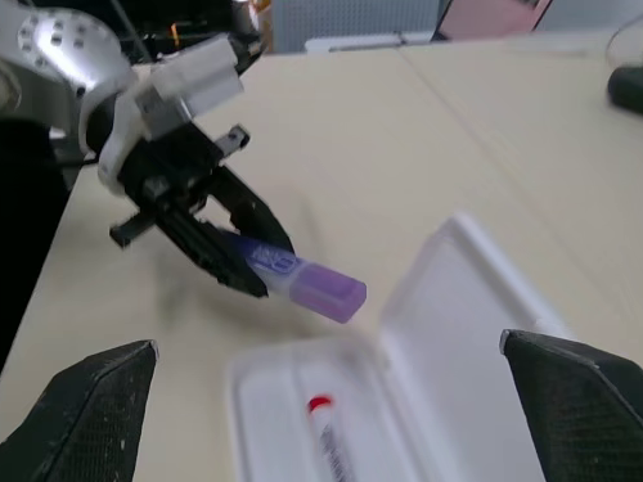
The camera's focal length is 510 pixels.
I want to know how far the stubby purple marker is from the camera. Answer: 26.0 cm
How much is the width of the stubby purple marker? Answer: 2.2 cm
